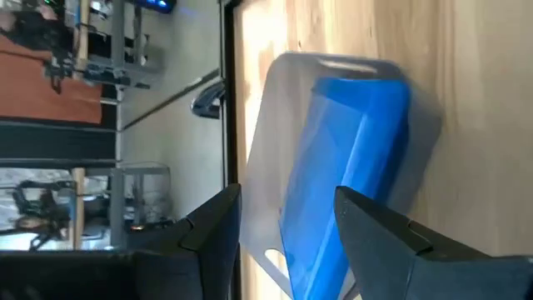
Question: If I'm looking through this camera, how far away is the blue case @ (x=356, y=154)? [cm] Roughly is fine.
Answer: 17 cm

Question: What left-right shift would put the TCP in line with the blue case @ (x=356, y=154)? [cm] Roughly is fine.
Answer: right: 4 cm

